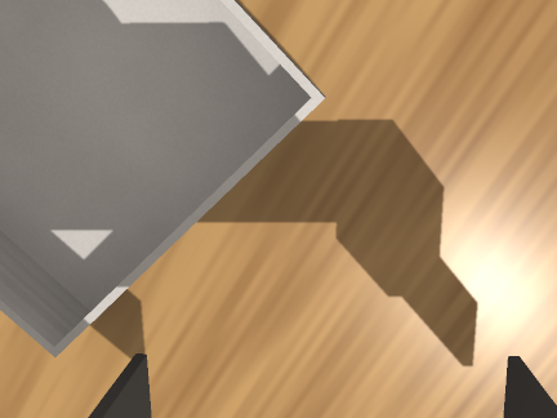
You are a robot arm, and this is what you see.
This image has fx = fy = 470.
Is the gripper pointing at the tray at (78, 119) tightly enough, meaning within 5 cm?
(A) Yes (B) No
(B)
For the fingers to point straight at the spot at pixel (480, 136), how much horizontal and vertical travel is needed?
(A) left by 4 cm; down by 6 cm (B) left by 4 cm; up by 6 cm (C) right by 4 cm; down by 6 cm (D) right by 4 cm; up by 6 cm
(D)
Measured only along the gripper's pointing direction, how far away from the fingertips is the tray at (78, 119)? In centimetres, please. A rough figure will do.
1 cm.
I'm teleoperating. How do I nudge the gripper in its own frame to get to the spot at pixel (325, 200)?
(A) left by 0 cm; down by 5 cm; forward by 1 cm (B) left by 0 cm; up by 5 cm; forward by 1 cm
(B)
